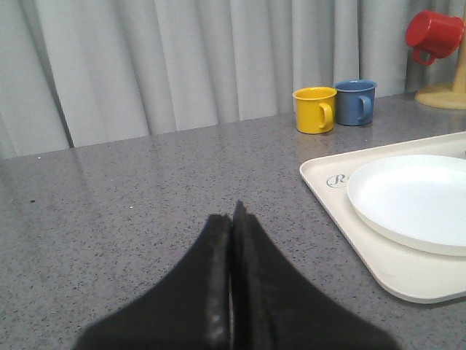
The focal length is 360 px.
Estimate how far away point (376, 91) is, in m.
0.783
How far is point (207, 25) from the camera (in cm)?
69.3
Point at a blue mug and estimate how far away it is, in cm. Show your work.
Position in the image: (357, 94)
Endpoints: (336, 102), (373, 102)
Size in pixels = 373 − 336 = 37 px
Real size ≈ 6.3 cm
Distance from the camera = focal length × real size / size in pixels = 360 × 6.3 / 37 = 61.3 cm
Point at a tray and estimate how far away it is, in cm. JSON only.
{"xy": [418, 276], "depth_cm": 31.6}
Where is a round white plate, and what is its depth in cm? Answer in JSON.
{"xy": [410, 197], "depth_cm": 42.1}
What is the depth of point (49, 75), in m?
0.694
